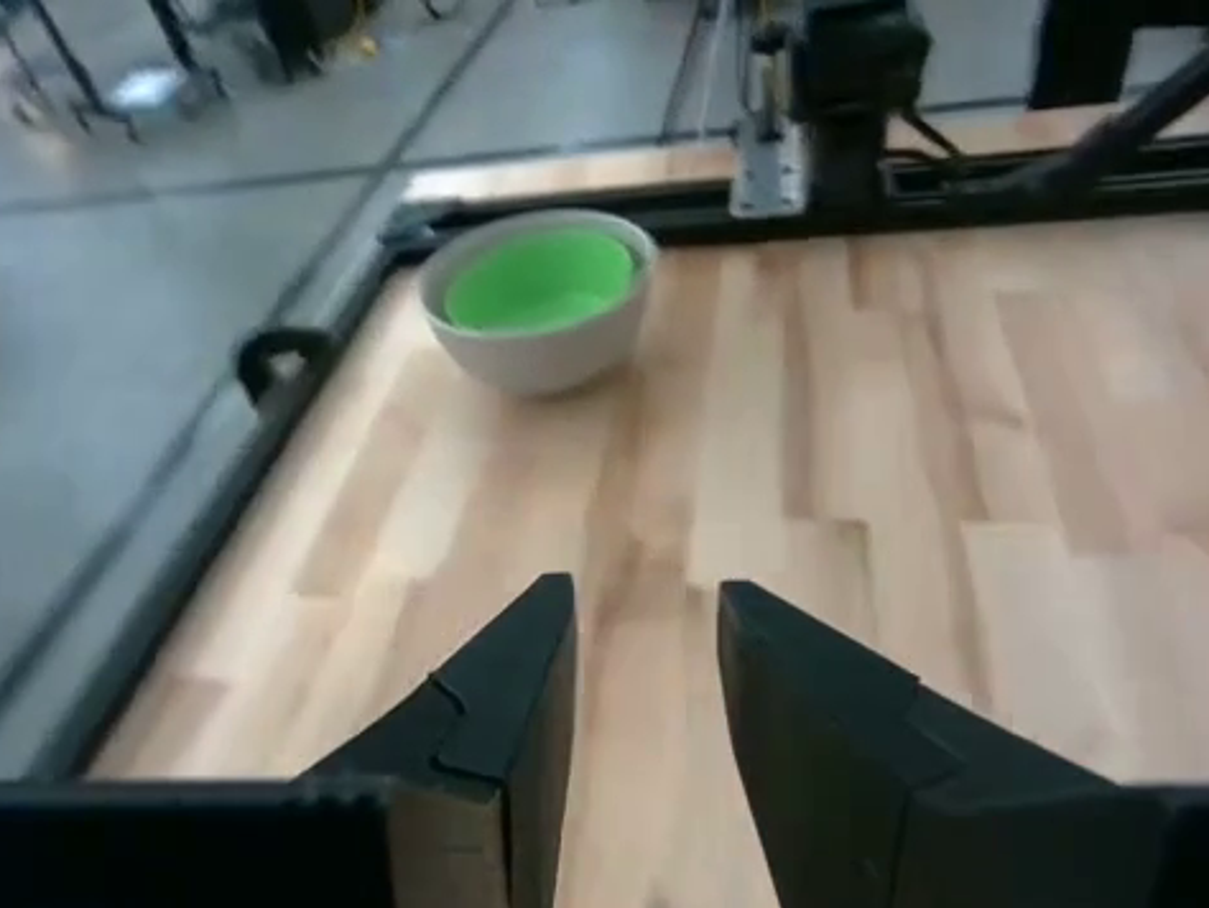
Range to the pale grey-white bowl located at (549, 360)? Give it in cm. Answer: 48.0cm
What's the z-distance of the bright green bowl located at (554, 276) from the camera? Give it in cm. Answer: 56.8cm
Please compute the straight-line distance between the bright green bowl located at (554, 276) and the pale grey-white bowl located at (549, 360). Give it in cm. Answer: 11.2cm
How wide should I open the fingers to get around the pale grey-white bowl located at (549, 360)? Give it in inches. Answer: 5.6in
